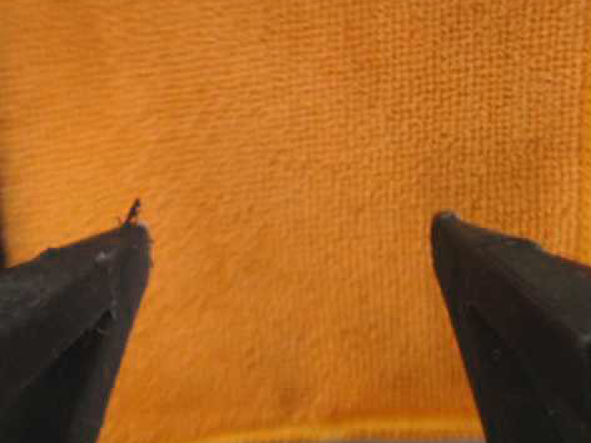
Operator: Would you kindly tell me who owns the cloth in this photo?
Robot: I'm sorry, but I can't tell who owns the cloth from this photo.
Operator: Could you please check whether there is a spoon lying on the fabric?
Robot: No, there isn't a spoon.
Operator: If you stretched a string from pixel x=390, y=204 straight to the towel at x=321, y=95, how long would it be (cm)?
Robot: 3.1 centimetres
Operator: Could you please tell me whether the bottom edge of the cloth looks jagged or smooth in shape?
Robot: The bottom edge looks smooth, running in a gently curved line.
